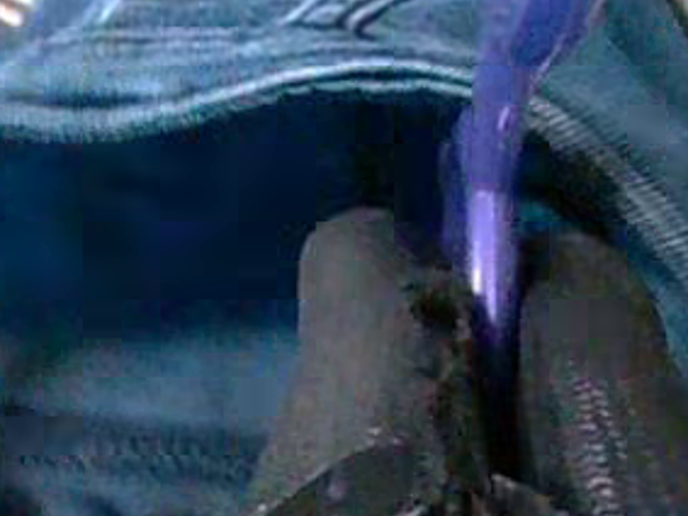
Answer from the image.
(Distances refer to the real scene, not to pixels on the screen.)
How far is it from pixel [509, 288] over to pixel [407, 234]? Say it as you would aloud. One centimetre
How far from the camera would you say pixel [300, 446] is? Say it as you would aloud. Six centimetres
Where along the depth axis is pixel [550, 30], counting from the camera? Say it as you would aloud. Seven centimetres
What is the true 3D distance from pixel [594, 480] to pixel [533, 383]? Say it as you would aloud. One centimetre
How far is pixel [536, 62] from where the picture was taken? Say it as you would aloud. Seven centimetres
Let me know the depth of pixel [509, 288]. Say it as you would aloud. Eight centimetres
